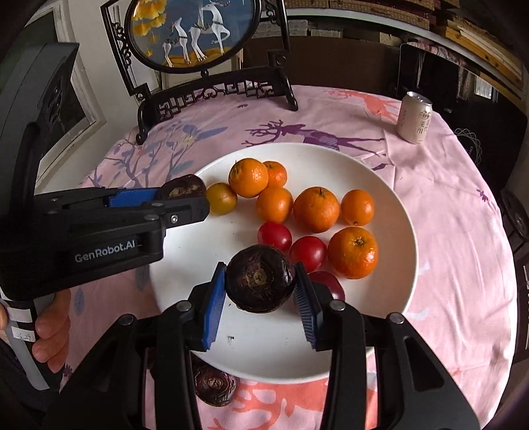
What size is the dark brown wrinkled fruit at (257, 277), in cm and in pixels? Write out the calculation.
Physical size ≈ 3.6 cm
Opposite edges: (235, 255), (283, 303)
Apparent size = √((283 − 235)² + (303 − 255)²) = 68 px
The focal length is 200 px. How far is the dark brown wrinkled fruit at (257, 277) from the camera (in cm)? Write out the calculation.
Depth = focal length × physical size / apparent size = 200 × 3.6 / 68 = 10.6 cm
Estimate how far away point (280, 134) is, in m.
0.323
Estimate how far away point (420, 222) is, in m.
0.189
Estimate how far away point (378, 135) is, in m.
0.303
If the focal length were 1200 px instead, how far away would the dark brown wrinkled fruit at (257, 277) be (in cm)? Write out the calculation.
Depth = focal length × physical size / apparent size = 1200 × 3.6 / 68 = 63.5 cm
